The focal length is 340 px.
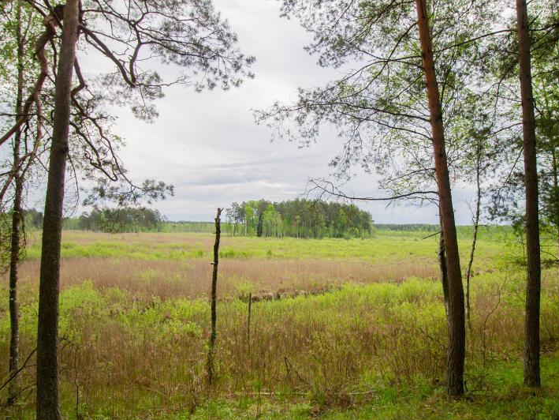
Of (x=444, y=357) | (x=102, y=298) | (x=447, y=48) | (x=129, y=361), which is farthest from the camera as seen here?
(x=102, y=298)

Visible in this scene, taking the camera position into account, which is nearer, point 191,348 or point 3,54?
point 3,54

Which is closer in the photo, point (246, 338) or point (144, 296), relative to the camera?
point (246, 338)

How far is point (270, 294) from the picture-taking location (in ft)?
53.6

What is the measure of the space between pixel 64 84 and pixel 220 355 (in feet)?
19.9

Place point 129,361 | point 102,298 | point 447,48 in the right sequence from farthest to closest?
point 102,298 → point 129,361 → point 447,48

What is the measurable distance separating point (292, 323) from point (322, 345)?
276cm

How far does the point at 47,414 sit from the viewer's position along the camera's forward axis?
5091 millimetres

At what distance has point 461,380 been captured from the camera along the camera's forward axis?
5217 millimetres

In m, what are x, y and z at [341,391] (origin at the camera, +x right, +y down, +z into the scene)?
(1.16, 3.30, 6.04)

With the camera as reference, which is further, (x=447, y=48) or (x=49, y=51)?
(x=49, y=51)

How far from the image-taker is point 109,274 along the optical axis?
19.1 meters

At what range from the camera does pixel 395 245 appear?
48.0m

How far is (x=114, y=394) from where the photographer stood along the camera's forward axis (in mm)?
6793

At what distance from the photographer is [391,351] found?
786 cm

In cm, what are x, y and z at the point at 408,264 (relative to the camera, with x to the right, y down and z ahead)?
(1036, 435, 2625)

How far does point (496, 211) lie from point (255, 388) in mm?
5781

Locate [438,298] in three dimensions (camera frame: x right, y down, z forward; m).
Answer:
(6.84, 3.80, 13.87)

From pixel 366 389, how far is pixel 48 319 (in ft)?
17.8

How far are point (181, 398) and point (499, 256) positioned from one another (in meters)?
10.5

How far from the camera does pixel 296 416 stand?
536cm

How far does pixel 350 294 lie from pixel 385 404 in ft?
32.5

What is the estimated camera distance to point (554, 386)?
5.09 metres
